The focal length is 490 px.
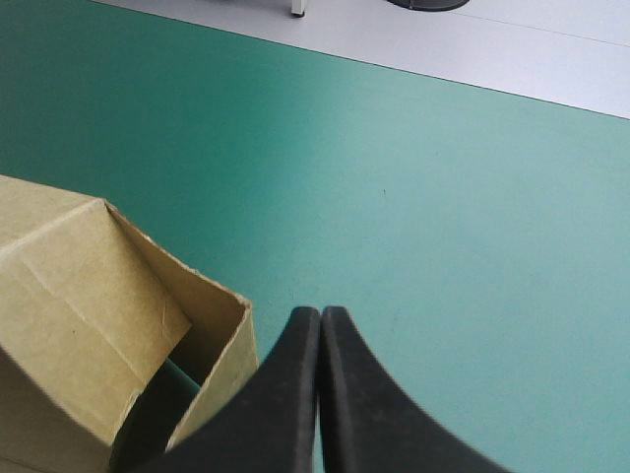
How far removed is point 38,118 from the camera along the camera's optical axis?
1.871 feet

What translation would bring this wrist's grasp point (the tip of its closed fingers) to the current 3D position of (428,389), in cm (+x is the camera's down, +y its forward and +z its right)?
(11.0, 27.3, 9.1)

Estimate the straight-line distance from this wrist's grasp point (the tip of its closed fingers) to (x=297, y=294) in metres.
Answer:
0.324

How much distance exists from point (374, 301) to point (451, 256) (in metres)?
0.093

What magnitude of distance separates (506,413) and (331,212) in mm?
238

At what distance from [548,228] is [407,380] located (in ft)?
0.746

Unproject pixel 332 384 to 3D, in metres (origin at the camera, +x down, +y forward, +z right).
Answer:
(0.031, 0.088, 0.003)

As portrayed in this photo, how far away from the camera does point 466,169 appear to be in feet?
1.788

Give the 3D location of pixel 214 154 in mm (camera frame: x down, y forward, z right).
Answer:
(-67, 547, -112)

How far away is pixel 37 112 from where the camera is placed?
57.6 cm

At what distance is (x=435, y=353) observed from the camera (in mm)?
414

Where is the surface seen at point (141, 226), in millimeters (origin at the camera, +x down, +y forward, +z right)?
(12, 483, -171)

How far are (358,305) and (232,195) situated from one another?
0.584ft

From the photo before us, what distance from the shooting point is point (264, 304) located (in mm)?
436

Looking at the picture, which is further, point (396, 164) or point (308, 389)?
point (396, 164)

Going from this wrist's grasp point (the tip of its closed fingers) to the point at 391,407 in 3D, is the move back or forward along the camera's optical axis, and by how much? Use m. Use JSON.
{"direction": "back", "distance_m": 0.046}

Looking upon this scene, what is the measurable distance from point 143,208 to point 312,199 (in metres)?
0.173

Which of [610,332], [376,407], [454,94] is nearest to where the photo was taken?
[376,407]

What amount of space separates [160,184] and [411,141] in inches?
11.31

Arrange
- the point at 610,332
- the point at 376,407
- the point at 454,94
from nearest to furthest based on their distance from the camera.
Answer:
1. the point at 376,407
2. the point at 610,332
3. the point at 454,94

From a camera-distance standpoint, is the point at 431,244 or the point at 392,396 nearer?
the point at 392,396

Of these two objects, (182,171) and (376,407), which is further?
(182,171)

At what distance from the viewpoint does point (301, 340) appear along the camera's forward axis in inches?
3.89

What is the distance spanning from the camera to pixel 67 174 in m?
0.520

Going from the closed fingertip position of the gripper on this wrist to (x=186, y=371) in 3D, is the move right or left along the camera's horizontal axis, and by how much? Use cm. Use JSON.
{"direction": "left", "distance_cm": 10.2}

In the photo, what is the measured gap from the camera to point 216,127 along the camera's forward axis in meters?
0.573

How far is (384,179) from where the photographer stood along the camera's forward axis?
0.533m
